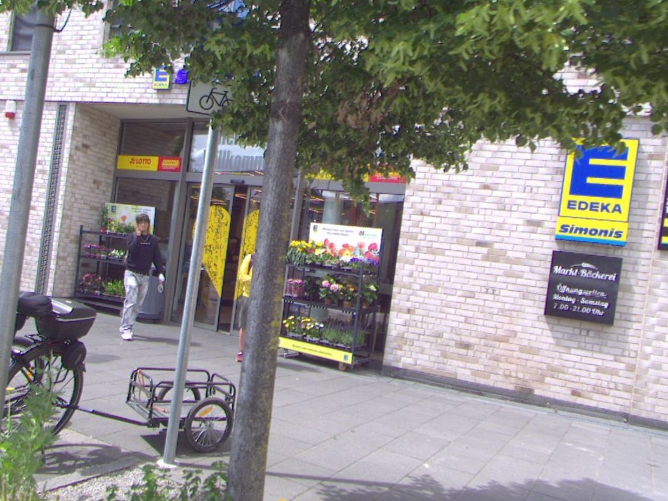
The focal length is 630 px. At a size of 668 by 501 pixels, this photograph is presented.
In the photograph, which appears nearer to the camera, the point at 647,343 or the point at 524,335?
the point at 647,343

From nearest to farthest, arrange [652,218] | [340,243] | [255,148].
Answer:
[255,148] → [652,218] → [340,243]

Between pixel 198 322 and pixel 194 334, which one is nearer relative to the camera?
pixel 194 334

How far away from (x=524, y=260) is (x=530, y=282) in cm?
29

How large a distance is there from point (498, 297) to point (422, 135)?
496 cm

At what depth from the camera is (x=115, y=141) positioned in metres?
12.3

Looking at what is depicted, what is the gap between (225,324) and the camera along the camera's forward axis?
12.2m

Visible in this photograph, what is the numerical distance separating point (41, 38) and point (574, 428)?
653cm

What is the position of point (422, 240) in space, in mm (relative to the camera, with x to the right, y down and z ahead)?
(1213, -131, 8776)

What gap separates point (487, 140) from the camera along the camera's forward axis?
2893 millimetres

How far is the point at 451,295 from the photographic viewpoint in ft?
28.2

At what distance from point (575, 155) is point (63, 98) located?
1080 cm

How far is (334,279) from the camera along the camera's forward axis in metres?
8.97

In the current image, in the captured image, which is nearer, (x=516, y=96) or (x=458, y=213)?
(x=516, y=96)

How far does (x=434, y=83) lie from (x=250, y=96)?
1.90 metres

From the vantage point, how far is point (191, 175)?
37.1ft

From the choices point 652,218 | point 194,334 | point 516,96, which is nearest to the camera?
point 516,96

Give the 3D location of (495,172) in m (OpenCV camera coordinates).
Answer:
(2.11, -0.97, 8.37)

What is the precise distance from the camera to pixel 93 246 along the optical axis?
37.5ft

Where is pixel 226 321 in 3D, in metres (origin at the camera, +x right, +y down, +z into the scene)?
(-2.22, 1.41, 12.77)

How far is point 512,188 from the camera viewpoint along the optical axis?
840 cm

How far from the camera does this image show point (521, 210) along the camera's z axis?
8358 millimetres

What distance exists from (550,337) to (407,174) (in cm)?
493
